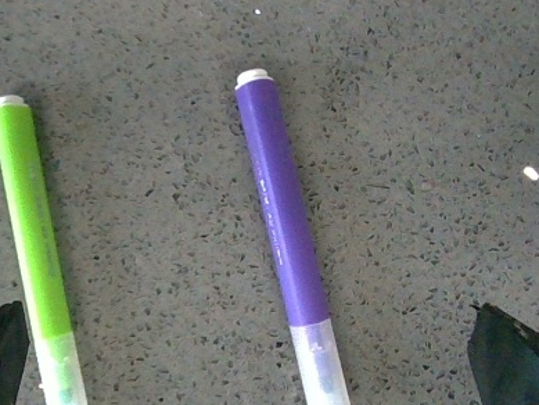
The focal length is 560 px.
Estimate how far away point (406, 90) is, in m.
0.212
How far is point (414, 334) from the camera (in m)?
0.203
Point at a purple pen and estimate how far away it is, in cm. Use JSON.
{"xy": [279, 187], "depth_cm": 20.3}
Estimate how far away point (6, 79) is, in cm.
23.0
